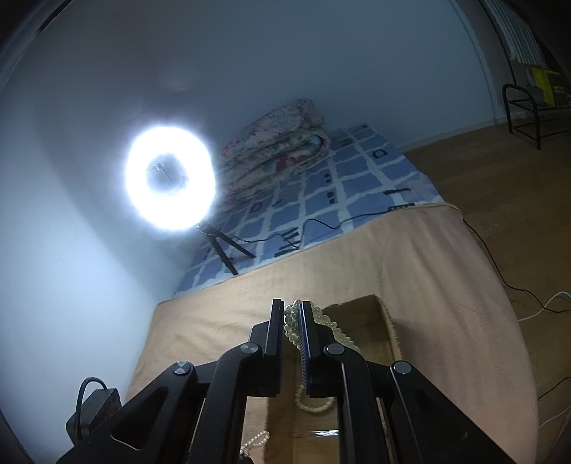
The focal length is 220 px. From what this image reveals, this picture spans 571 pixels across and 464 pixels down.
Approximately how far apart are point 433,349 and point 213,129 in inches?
62.55

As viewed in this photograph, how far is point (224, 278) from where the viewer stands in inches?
26.14

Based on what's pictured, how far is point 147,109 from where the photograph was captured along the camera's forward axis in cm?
92.1

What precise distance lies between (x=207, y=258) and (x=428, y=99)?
167.9cm

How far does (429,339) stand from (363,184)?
1.726 feet

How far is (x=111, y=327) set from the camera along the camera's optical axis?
1.785 feet

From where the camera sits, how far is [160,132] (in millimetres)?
428

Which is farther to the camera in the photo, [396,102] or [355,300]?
[396,102]

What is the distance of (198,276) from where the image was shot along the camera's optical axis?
0.799 meters

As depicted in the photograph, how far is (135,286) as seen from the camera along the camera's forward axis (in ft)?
2.275

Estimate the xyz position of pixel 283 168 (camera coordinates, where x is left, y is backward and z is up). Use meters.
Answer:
(0.016, -1.017, 0.386)

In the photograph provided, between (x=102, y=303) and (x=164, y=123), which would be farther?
(x=164, y=123)

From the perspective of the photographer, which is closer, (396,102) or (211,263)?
(211,263)

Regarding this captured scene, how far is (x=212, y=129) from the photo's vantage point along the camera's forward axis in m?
1.288

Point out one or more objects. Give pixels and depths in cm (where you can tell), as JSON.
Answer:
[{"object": "long pearl necklace", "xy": [323, 319]}, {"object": "ring light", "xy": [170, 184]}, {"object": "blue checked bed", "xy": [339, 186], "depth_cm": 72.0}]

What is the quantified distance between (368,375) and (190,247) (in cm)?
107.7

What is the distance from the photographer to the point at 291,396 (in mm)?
271

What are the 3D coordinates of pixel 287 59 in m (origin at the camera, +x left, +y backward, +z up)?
(-0.003, -0.975, 1.151)
